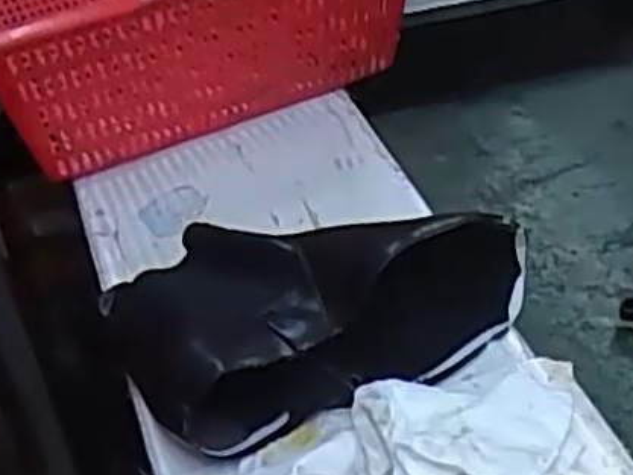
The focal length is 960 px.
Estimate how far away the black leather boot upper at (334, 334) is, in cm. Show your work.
Edges: (126, 375), (518, 226)
Actual size ~ 25.0 cm
Size in the image = sqrt((518 - 126)**2 + (375 - 226)**2) = 419 px
Depth = focal length * actual size / size in the image = 960 * 25.0 / 419 = 57.3 cm
